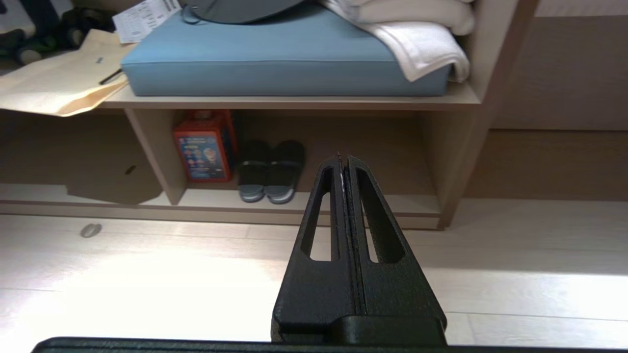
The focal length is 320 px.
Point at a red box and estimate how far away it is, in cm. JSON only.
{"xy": [206, 143], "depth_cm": 93.4}
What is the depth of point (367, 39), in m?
0.70
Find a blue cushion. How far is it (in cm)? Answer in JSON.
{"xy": [297, 54], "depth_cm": 67.6}
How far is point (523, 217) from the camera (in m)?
0.97
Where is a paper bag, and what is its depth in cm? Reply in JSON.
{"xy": [53, 87], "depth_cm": 75.5}
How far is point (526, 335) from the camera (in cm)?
73.5
